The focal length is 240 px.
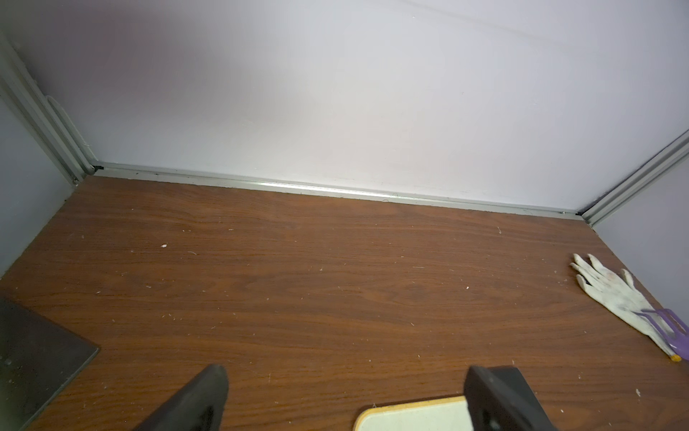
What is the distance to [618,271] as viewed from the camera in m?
0.512

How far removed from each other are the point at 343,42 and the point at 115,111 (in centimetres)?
37.3

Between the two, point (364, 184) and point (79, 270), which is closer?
point (79, 270)

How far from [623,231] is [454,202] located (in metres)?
0.420

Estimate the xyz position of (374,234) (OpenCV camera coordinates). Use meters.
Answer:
(0.055, 0.008, 0.446)

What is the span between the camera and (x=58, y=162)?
1.275 feet

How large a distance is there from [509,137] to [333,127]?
33.8 cm

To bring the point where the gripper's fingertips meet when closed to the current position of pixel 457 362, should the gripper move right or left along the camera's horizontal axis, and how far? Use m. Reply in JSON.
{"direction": "right", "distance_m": 0.152}

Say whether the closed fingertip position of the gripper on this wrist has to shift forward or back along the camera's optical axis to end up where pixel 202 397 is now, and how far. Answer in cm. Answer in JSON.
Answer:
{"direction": "back", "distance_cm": 2.0}

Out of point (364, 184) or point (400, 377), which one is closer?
point (400, 377)

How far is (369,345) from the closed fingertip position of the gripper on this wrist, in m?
0.245

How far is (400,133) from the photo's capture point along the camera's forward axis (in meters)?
0.442

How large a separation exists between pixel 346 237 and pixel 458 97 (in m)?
0.290

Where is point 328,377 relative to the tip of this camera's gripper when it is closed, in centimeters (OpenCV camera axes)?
(-2.0, 11.3, 19.4)

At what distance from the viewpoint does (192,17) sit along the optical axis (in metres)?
0.312

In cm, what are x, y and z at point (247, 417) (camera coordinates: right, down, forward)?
(-10.2, 18.3, 25.3)

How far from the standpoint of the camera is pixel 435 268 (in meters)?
0.423

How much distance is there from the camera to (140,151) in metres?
0.433

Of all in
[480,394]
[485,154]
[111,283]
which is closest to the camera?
[480,394]

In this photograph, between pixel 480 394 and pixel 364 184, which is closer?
pixel 480 394

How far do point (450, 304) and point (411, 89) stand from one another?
1.073ft

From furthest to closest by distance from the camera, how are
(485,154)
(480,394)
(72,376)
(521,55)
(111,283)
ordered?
(485,154)
(521,55)
(111,283)
(72,376)
(480,394)

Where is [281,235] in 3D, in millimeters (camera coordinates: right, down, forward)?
(-107, 9, 406)

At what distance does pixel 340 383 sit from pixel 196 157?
0.432 meters

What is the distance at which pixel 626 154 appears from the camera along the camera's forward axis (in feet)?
1.680

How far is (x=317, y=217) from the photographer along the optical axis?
0.448m

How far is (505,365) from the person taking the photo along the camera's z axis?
13.29 inches
